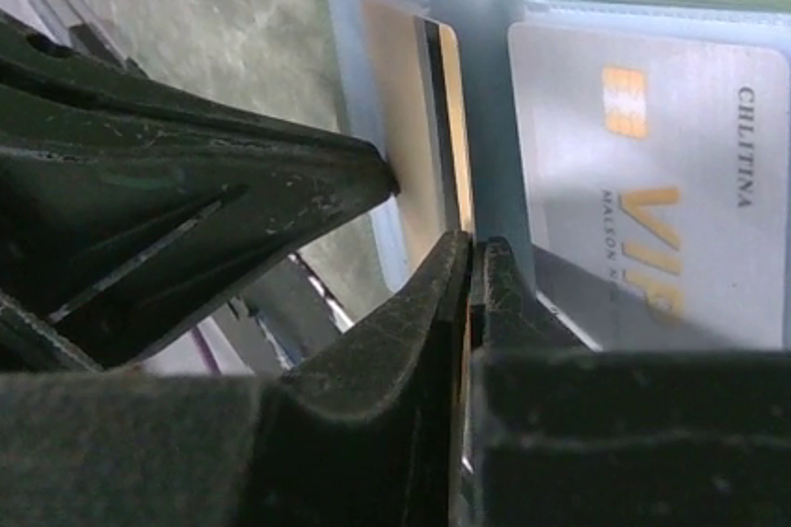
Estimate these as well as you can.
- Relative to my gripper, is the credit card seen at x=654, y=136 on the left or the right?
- right
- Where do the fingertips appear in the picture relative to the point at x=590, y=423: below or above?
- above
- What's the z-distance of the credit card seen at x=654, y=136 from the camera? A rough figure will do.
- 11 cm
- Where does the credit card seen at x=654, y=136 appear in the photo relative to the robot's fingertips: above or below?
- above
